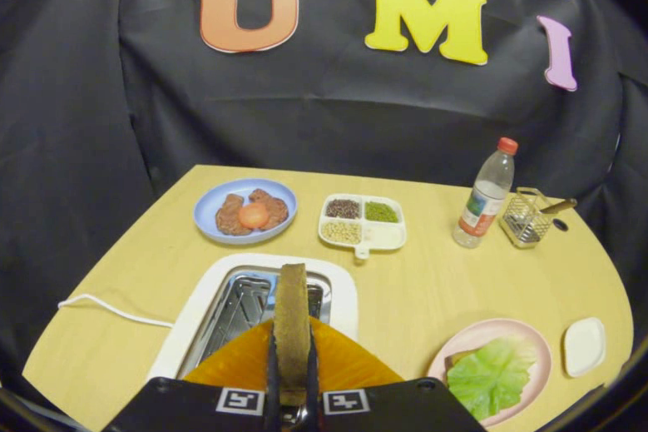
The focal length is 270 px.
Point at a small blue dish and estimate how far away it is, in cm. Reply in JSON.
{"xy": [241, 186], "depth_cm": 58.1}
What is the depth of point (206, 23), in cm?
53.8
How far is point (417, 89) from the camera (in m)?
0.62
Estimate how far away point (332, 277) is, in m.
0.19
